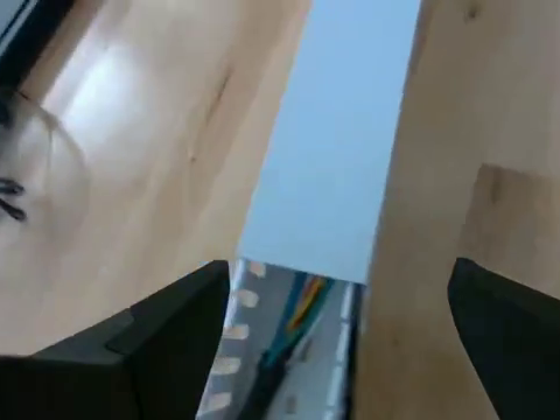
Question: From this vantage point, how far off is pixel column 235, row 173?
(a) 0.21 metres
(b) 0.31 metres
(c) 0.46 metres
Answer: a

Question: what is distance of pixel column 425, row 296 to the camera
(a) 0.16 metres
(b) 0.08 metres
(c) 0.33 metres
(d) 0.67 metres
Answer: a

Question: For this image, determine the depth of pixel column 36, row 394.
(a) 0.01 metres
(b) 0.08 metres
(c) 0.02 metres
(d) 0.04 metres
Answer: d

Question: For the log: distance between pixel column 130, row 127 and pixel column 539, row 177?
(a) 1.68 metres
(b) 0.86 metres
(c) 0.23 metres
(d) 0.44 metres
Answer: c

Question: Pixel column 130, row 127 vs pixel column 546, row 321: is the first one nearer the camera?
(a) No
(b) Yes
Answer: a

